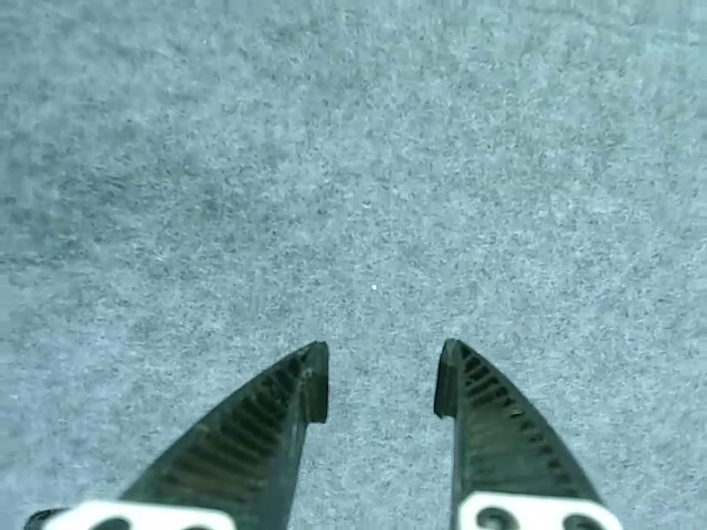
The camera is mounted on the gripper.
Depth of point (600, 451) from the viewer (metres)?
0.250m from the camera.

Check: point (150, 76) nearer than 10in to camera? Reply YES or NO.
YES

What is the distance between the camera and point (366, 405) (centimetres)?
About 21.9cm from the camera.

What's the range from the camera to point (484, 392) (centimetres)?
Its depth is about 10.7cm.

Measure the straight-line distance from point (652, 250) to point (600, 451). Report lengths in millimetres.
I get 104mm.

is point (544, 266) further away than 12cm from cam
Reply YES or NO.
YES

